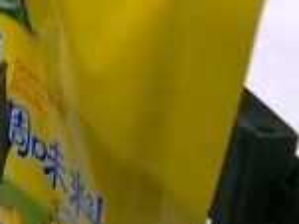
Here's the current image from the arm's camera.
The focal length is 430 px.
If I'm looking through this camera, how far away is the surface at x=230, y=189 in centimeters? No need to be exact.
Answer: 9
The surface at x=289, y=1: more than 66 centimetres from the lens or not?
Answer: no
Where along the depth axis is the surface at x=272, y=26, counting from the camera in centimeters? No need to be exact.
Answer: 39
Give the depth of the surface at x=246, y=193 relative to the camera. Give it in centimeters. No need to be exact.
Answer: 9
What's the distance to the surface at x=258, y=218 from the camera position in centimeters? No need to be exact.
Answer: 9
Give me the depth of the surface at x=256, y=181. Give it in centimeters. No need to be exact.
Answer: 8
